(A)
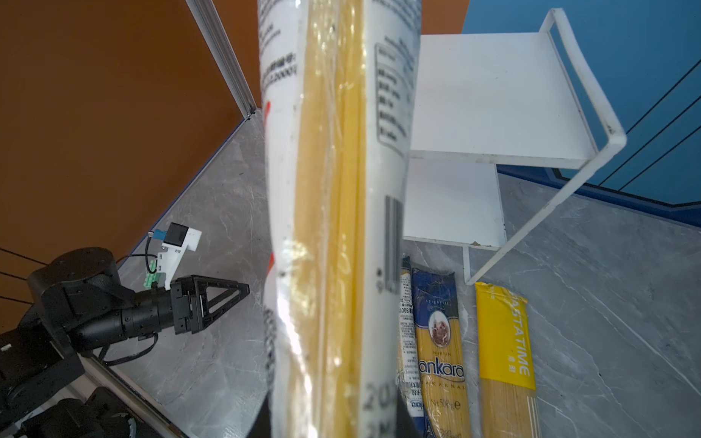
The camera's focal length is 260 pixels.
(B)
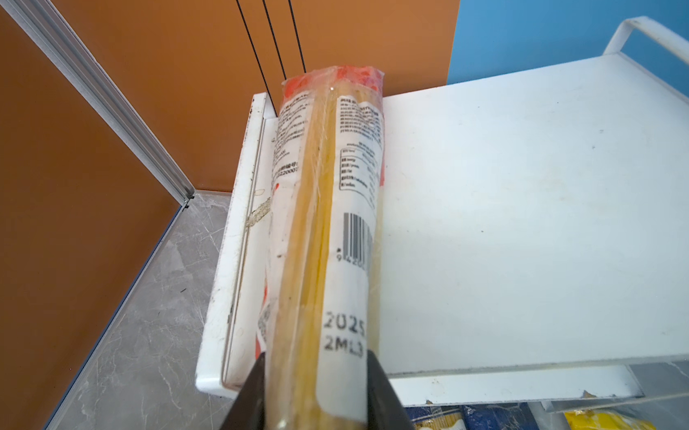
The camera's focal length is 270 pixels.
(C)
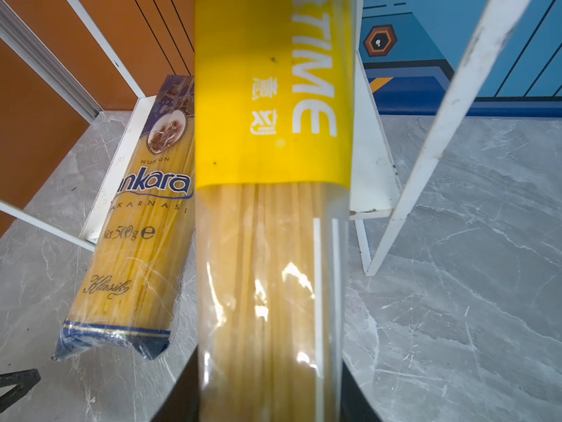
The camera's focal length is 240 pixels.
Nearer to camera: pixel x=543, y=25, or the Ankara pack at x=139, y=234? the Ankara pack at x=139, y=234
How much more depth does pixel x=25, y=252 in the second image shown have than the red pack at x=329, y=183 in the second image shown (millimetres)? 301 millimetres
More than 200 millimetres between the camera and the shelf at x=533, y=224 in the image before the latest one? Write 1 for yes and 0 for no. 0
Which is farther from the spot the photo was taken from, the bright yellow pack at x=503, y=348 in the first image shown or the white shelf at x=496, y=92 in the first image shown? the bright yellow pack
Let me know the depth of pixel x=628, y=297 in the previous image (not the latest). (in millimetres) 133 millimetres
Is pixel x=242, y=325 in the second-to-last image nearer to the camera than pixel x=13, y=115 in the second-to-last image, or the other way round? pixel x=242, y=325 in the second-to-last image
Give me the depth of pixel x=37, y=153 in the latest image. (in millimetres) 562 millimetres
